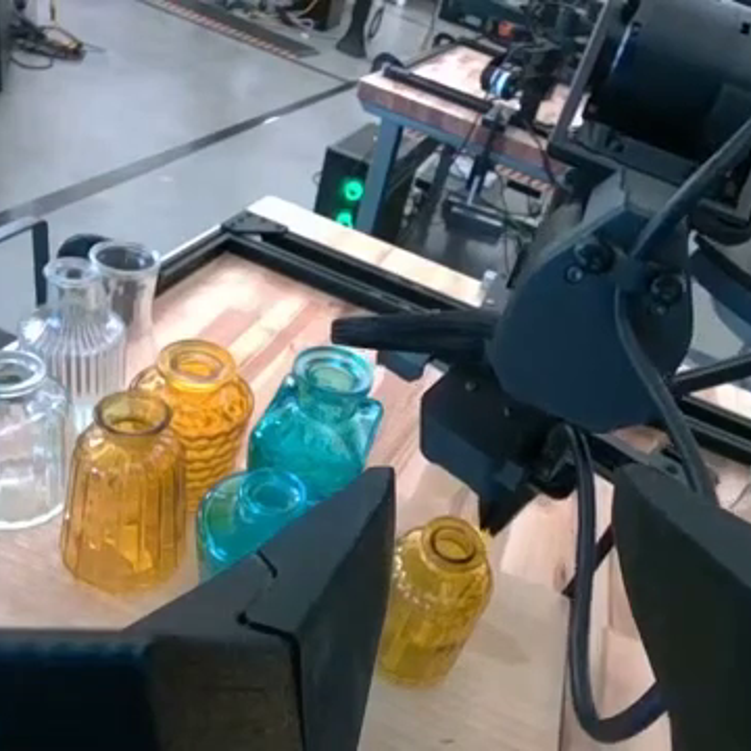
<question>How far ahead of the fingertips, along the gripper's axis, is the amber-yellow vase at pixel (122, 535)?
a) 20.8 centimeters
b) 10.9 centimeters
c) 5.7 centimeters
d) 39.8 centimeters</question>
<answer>a</answer>
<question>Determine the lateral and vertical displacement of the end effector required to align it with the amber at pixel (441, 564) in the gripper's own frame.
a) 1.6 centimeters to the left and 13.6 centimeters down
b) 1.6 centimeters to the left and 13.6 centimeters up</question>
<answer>a</answer>
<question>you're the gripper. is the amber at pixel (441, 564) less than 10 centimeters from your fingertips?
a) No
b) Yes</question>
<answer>a</answer>
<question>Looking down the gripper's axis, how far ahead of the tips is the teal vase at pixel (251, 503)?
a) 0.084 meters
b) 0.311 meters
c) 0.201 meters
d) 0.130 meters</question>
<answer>c</answer>
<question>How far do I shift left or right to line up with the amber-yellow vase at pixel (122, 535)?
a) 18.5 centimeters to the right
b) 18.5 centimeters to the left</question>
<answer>b</answer>
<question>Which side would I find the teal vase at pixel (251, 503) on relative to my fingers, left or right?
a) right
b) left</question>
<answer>b</answer>
